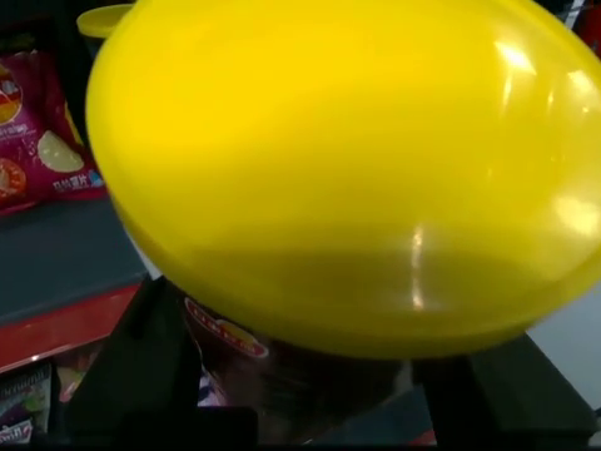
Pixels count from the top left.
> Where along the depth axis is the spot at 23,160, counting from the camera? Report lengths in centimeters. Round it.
43
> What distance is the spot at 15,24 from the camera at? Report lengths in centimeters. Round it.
45
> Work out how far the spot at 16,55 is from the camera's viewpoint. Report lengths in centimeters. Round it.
44
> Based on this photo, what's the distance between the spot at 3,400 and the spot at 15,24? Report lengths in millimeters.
622
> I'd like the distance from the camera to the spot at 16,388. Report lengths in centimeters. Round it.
70
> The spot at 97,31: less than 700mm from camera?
yes
